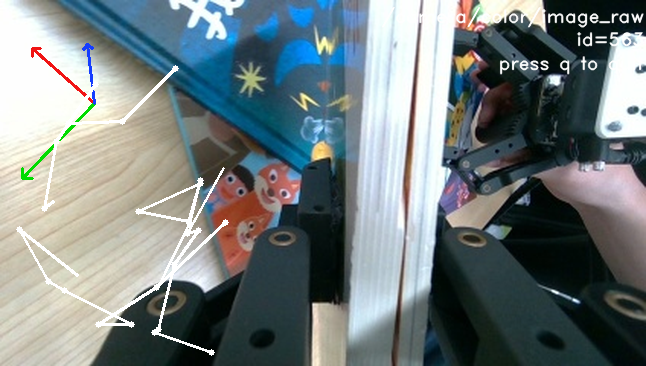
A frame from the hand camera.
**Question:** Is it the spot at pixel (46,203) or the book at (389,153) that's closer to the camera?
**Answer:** The book at (389,153).

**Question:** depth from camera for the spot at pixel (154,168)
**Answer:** Roughly 0.184 metres.

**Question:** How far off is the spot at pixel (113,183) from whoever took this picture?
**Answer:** Roughly 0.173 metres.

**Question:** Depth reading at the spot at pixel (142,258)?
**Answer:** Roughly 0.186 metres.

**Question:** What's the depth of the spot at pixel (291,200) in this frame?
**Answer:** Roughly 0.213 metres.

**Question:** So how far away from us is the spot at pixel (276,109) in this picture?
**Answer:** Roughly 0.191 metres.

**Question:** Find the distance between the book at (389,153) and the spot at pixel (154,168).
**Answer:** Roughly 0.160 metres.

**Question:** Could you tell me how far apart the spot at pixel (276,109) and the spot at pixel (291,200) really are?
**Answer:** Roughly 0.059 metres.

